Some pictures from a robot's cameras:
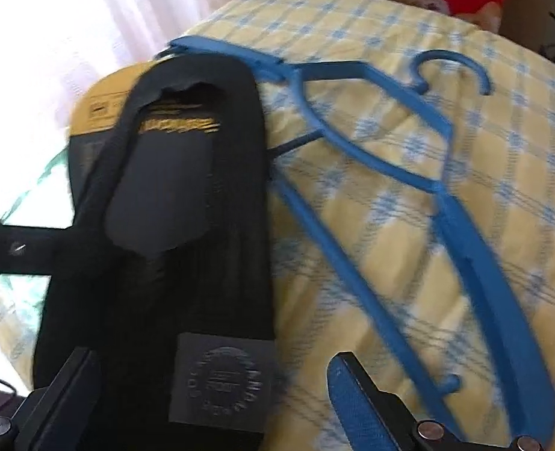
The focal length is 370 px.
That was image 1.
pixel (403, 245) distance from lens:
16.0 centimeters.
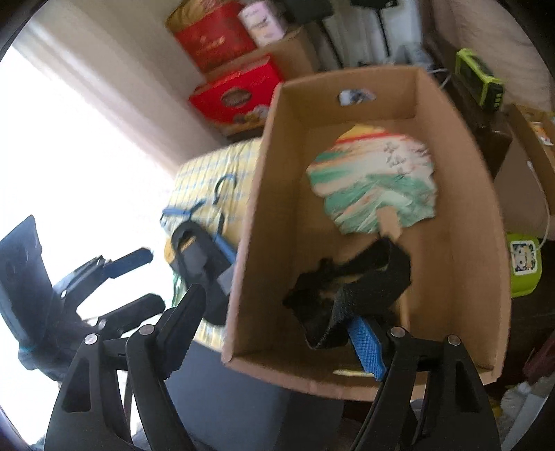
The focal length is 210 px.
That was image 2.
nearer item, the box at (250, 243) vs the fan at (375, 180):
The box.
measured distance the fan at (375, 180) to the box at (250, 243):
19.9 centimeters.
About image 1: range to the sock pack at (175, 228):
14.5 centimeters.
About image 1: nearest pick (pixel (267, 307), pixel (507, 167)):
Pixel (267, 307).
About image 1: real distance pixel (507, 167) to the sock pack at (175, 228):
18.1 centimeters.
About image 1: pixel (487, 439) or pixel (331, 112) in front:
Pixel (487, 439).
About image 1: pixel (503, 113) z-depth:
20.5 centimeters.
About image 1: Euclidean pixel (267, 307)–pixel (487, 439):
10.5 centimeters.
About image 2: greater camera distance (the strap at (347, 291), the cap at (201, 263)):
The cap.
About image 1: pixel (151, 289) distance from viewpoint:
13.3 centimeters.
